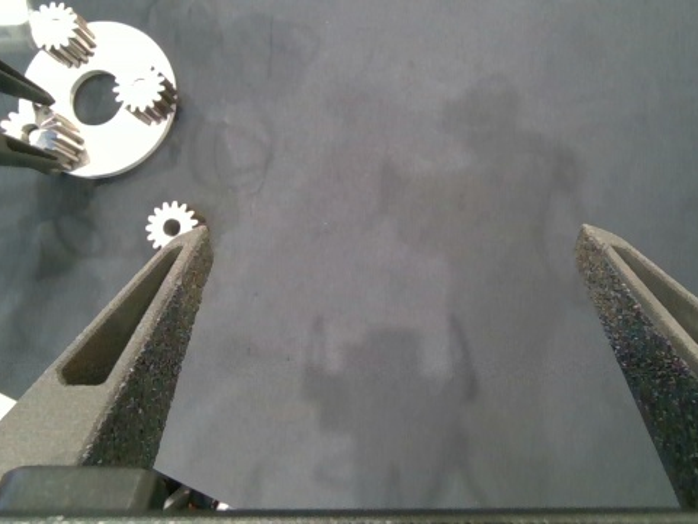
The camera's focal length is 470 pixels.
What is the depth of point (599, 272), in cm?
11.5
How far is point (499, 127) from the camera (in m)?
0.386
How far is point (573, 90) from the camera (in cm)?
38.5
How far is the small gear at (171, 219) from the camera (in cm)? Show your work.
Physical span ≈ 3.6 cm
Edges: (149, 233), (188, 210)
Span in pixels = √((188 − 149)² + (233 − 210)²) = 45 px
Distance = focal length × physical span / span in pixels = 470 × 3.6 / 45 = 37.6 cm
